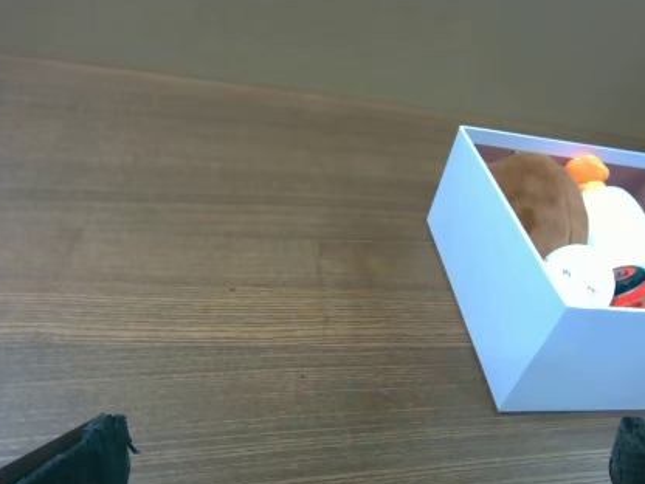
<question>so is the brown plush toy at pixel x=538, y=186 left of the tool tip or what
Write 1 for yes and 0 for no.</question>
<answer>0</answer>
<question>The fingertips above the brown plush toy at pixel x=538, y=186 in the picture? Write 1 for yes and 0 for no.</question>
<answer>0.</answer>
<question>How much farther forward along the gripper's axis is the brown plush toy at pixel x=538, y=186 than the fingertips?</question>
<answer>The fingertips would come level with the brown plush toy at pixel x=538, y=186 after a forward move of 25.5cm.</answer>
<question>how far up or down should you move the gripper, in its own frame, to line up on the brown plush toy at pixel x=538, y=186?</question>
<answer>The up/down offset of the brown plush toy at pixel x=538, y=186 from the tool axis, in the end effector's frame, is 3.0cm down.</answer>
